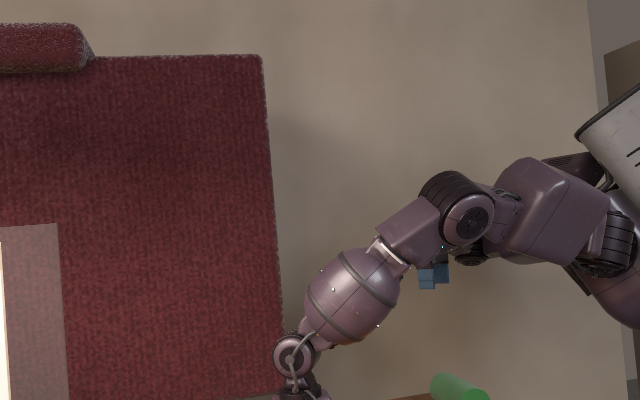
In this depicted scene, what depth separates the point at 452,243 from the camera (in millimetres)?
878

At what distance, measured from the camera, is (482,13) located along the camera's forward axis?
2087 millimetres

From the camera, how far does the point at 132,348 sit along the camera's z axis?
1.264m

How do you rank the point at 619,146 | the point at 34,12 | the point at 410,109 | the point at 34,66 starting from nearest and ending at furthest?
the point at 619,146 → the point at 34,66 → the point at 34,12 → the point at 410,109

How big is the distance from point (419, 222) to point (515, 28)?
153.6cm

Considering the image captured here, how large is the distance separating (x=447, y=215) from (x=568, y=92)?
1.563 m

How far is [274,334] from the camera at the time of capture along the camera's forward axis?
52.60 inches

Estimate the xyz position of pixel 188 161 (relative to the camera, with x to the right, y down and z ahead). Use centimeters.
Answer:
(-30.5, -8.9, 131.4)

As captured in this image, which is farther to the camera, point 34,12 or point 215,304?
point 34,12

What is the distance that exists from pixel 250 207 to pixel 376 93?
83.0 cm

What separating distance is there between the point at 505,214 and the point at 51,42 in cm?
98.5

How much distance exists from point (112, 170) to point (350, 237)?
0.889 m

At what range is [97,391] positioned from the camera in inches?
48.96

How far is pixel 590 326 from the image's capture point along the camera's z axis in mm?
2116

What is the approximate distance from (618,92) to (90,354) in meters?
2.483

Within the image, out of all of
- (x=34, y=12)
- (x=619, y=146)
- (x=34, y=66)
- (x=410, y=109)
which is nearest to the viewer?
(x=619, y=146)

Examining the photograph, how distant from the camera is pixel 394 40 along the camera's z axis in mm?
2004

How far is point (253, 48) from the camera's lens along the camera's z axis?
1.890m

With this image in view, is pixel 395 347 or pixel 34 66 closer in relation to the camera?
pixel 34 66

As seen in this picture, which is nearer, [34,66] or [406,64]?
[34,66]

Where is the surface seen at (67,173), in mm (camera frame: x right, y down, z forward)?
(-559, -59, 1254)

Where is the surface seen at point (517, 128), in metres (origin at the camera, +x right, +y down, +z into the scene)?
(0.729, -0.264, 2.093)

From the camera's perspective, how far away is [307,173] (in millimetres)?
1908
